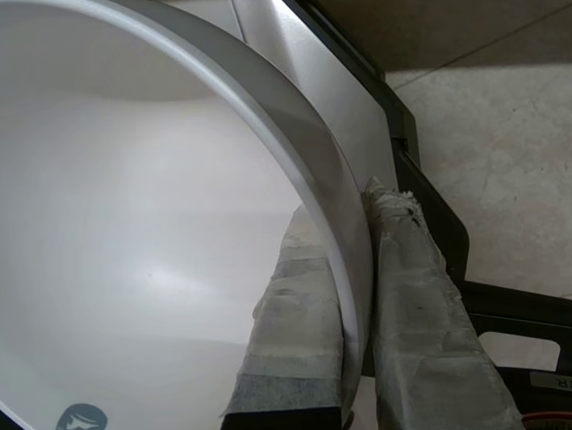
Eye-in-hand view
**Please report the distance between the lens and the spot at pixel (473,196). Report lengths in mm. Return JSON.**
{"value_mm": 669}

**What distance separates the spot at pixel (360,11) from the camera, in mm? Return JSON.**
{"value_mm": 633}

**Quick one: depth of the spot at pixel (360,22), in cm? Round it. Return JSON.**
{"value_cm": 64}

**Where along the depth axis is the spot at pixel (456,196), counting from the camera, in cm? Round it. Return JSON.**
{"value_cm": 68}

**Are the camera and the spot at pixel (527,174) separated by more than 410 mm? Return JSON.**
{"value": true}

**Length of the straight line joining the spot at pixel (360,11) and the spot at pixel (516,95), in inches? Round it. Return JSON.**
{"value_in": 8}

